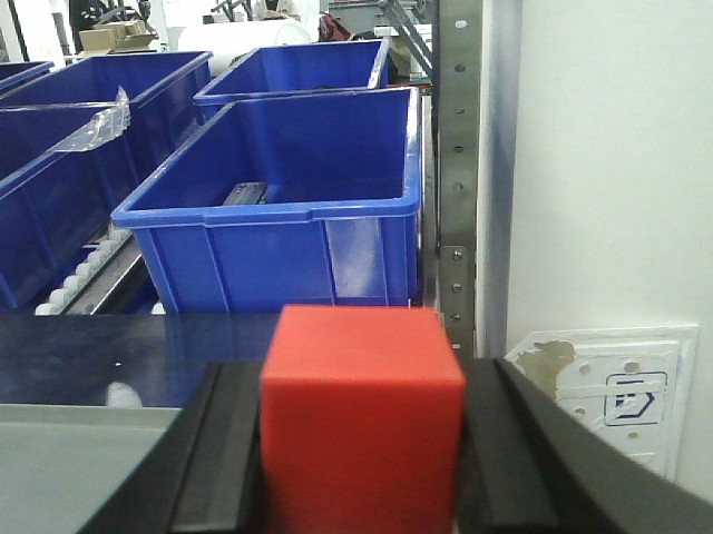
How much farther into the scene does the spot at (331, 162) lie than the spot at (212, 244), in m? Round it.
0.39

distance camera the spot at (220, 450)
Report lengths in m. Round it.
0.08

Say the depth of the spot at (617, 148). Report lengths in m. Round it.
0.73

